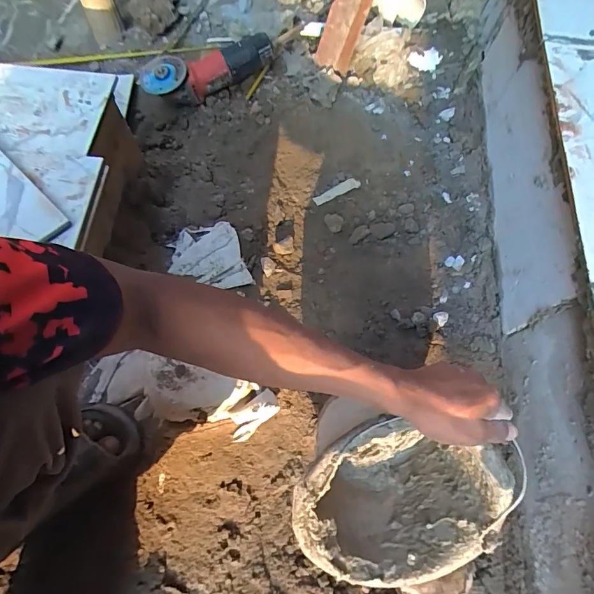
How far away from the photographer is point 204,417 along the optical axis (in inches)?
19.76

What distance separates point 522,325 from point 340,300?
0.276 metres

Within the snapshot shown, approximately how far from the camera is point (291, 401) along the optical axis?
59.7cm

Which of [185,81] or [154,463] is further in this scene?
[185,81]

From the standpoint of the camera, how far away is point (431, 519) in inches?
19.65

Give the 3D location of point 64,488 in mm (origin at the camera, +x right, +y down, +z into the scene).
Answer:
(-298, 246, 513)

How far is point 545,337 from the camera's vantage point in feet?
1.715

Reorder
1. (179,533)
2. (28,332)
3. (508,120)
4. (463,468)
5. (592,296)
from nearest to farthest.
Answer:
(28,332)
(592,296)
(463,468)
(179,533)
(508,120)

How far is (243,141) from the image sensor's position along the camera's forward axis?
80.0cm

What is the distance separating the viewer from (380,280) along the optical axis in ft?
2.316

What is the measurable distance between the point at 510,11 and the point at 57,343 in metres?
0.924

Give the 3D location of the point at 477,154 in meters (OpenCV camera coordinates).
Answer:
(0.355, -0.281, 0.787)

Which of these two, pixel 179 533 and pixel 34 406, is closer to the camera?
pixel 34 406

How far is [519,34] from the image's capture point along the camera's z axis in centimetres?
67.8

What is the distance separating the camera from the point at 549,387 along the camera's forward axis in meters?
0.502

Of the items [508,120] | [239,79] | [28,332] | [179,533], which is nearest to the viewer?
[28,332]

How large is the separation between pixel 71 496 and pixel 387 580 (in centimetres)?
41.1

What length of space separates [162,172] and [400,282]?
0.476 meters

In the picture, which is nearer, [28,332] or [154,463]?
[28,332]

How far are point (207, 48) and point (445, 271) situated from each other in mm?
676

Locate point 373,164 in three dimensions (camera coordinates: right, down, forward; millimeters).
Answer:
(152, -266, 798)

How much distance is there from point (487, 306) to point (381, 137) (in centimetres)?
42.7

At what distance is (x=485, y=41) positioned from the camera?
32.91 inches
